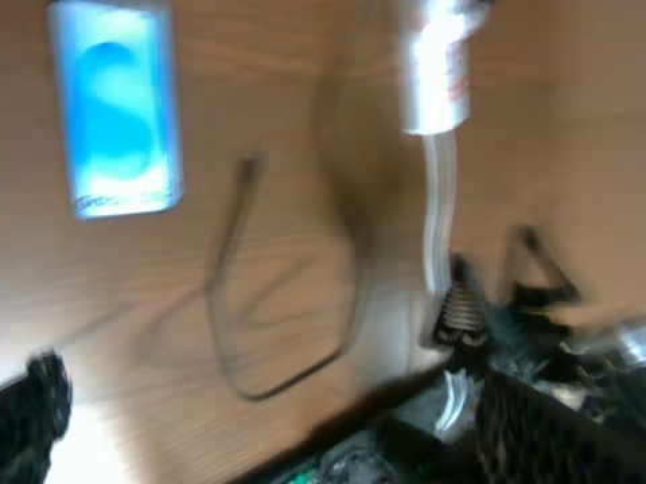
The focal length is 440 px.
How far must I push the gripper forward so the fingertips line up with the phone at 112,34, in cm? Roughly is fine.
Looks like 29 centimeters.
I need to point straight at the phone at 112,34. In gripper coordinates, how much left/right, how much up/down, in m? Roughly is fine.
It's 0.12 meters left and 0.07 meters up in the gripper's frame.
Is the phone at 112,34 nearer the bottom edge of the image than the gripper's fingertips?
No.
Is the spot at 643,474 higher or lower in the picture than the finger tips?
In the picture, the spot at 643,474 appears lower than the finger tips.
